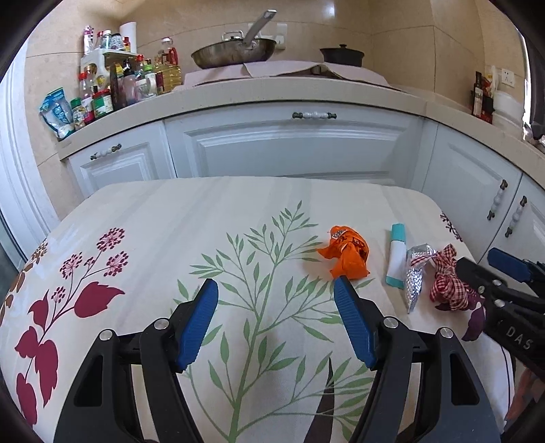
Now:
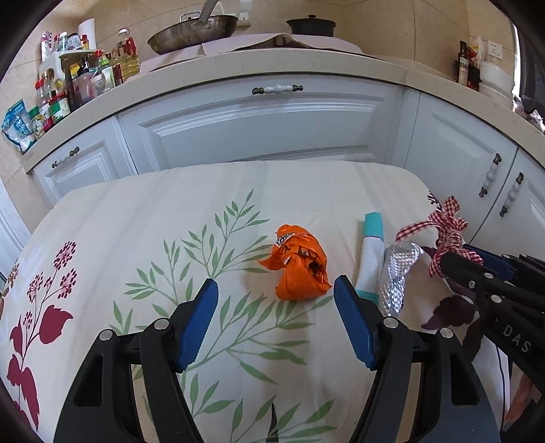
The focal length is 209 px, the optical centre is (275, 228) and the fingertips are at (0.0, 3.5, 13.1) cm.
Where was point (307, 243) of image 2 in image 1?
[357, 236]
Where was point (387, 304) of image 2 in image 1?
[411, 290]
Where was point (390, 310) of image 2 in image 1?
[413, 296]
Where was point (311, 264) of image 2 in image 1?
[360, 251]
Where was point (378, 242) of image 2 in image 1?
[402, 244]
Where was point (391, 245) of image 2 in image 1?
[412, 247]
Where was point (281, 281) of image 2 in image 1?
[337, 264]
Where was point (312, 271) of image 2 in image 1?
[361, 256]
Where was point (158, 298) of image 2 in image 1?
[226, 277]
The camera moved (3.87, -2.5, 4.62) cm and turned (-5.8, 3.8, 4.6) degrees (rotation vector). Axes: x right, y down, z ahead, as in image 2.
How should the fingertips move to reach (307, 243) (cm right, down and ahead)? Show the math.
In image 1: (357, 236)
Lens distortion: too large to triangulate
Depth by eye: about 12.8 cm
Right of the camera = (x - centre x) * depth / focal length = (307 - 275) * 12.8 / 209 = 2.0 cm
Down from the camera = (y - centre y) * depth / focal length = (243 - 228) * 12.8 / 209 = 0.9 cm
Offset = (right, down, depth) - fingertips = (2.0, 0.9, 12.8) - (0.0, 3.5, 13.1) = (2.0, -2.6, -0.3) cm
If I closed now, would that point be between the fingertips? no
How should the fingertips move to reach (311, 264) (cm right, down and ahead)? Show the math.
In image 1: (360, 251)
Lens distortion: small
With the camera's turn undone = (360, 251) rotated by (5.8, -3.8, -4.6) degrees = (345, 223)
Parallax in y = 223 - 264 = -41 px
Pixels from centre = 223 - 228 = -5 px
Depth = (focal length * move down - pixels from centre * move ahead) / parallax = (209 * (-2.5) - (-5) * 4.62) / (-41) = (-522.5 - (-23.1)) / (-41) = -499.4 / (-41) = 12.2 cm
Right of the camera = (x - centre x) * depth / focal length = (311 - 275) * 12.2 / 209 = 2.1 cm
Down from the camera = (y - centre y) * depth / focal length = (264 - 228) * 12.2 / 209 = 2.1 cm
Offset = (right, down, depth) - fingertips = (2.1, 2.1, 12.2) - (0.0, 3.5, 13.1) = (2.1, -1.4, -0.9) cm
If I closed now, would that point be between the fingertips? maybe
